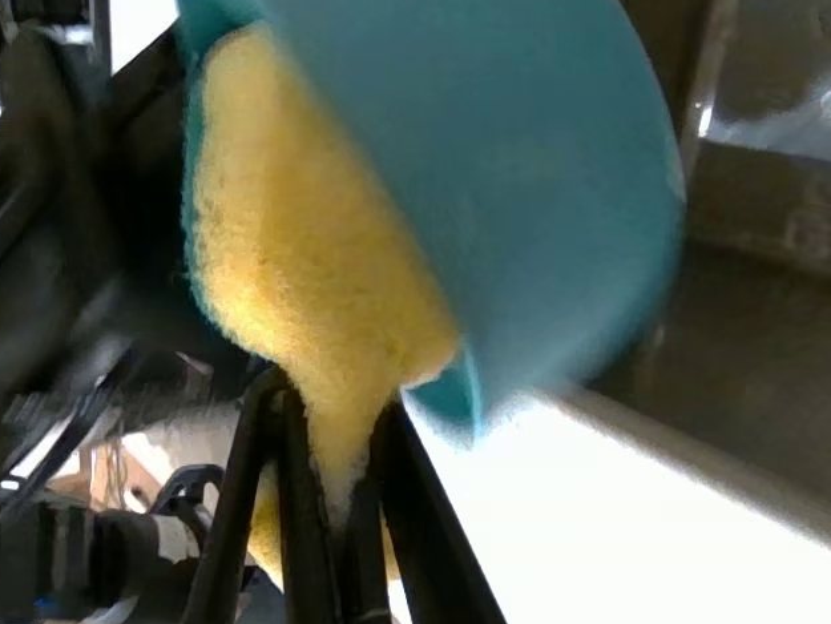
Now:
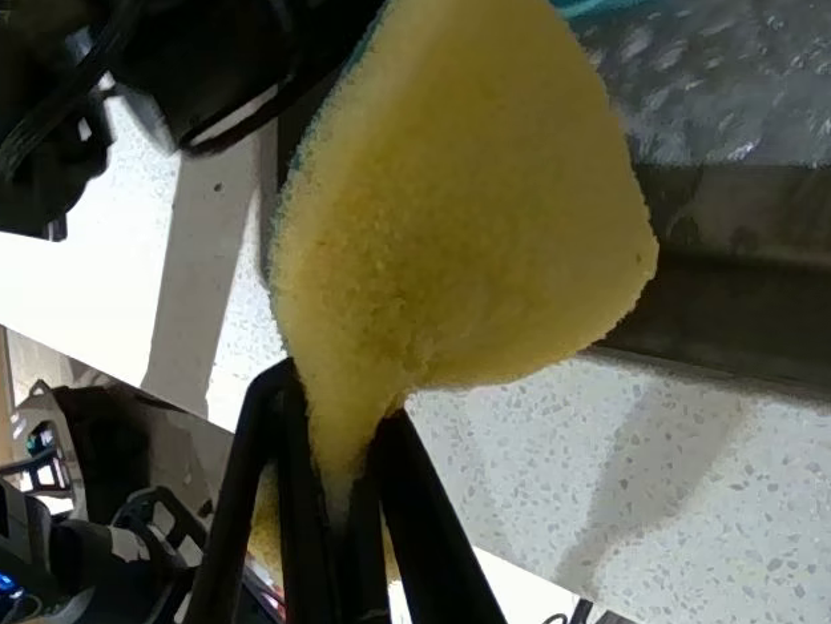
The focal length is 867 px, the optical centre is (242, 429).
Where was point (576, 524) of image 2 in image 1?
out of view
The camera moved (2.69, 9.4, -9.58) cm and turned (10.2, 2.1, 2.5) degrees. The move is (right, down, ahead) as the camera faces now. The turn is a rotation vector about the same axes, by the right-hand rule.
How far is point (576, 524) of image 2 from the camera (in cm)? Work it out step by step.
Match in image 1: out of view, so can't triangulate
Depth ≈ 34.9 cm
